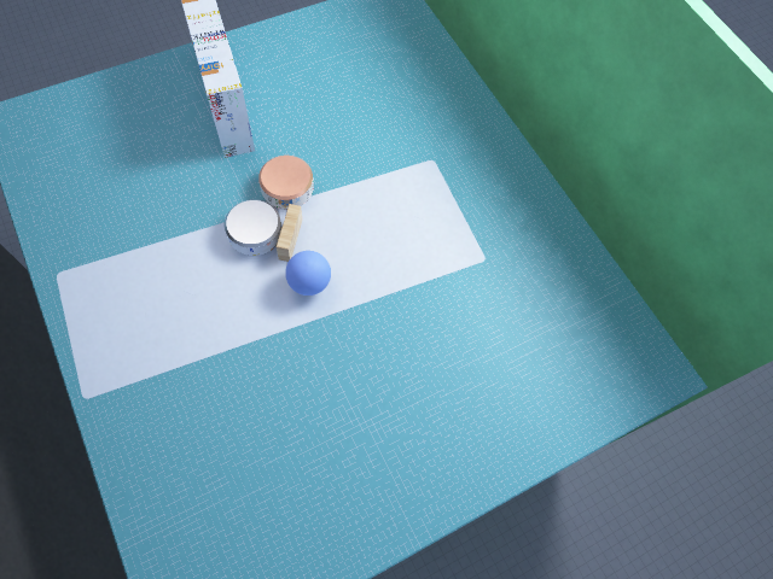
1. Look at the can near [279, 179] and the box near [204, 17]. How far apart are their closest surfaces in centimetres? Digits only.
5.0
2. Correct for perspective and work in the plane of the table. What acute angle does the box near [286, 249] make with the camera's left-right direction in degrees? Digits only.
79
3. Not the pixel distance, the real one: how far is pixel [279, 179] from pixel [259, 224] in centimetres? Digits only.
8.8
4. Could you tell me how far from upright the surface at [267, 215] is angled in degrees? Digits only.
89
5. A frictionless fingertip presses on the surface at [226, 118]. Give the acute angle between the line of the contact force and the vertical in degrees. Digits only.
90
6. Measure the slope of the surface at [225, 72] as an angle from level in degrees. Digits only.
0
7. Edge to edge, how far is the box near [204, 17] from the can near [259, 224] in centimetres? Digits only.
11.1
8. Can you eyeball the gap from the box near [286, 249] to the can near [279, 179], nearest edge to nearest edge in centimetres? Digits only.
1.4
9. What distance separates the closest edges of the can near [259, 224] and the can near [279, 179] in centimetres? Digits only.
1.2
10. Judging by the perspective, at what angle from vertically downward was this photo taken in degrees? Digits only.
25
